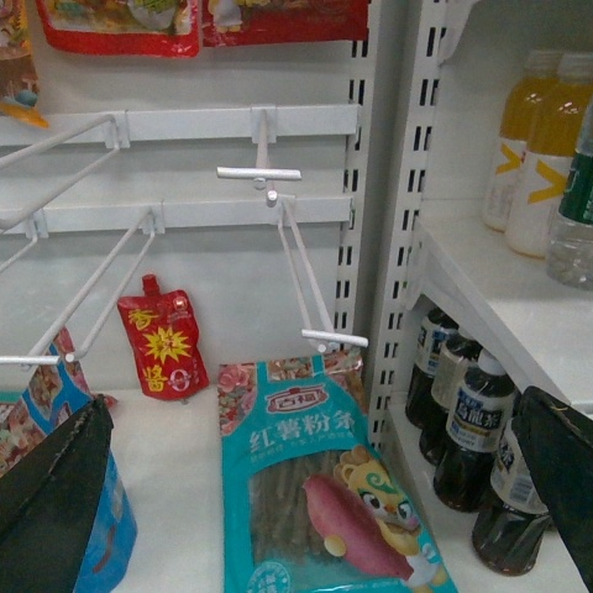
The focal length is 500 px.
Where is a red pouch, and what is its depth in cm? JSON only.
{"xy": [161, 326], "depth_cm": 64.3}
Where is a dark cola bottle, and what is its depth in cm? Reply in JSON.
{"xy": [479, 414], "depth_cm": 50.6}
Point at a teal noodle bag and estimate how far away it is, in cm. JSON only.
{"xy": [320, 518], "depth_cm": 45.7}
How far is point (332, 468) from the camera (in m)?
0.504
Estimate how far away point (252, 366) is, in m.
0.690
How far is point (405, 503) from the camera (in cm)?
49.2
